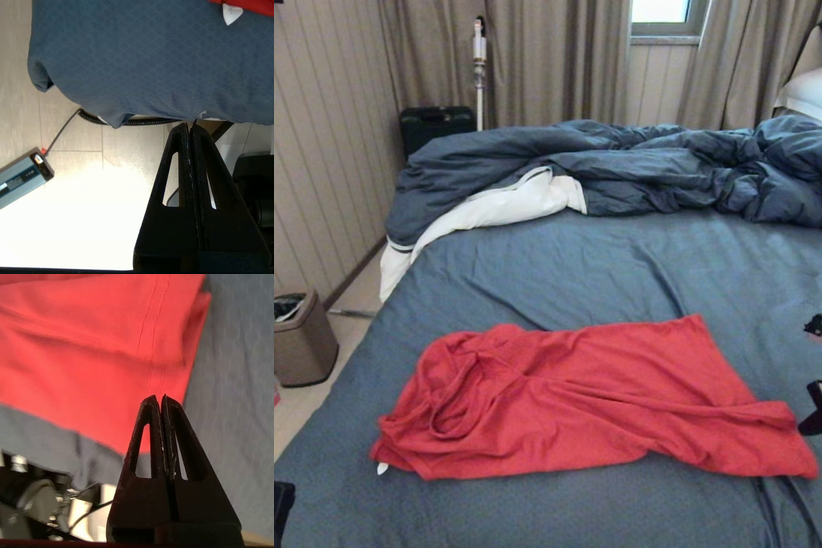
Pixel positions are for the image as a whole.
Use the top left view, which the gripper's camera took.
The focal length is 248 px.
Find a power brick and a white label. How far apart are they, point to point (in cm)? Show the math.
Power brick: at (15, 178), depth ≈ 83.0 cm
White label: at (230, 13), depth ≈ 19.8 cm
Difference in the image plane ≈ 61.3 cm
Depth difference = 83.0 − 19.8 = 63.2 cm
Distance = √(difference in the image plane² + depth difference²) = √(61.3² + 63.2²) = 88.0 cm
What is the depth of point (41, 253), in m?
0.925
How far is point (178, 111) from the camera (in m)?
0.313
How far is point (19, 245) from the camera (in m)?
0.918
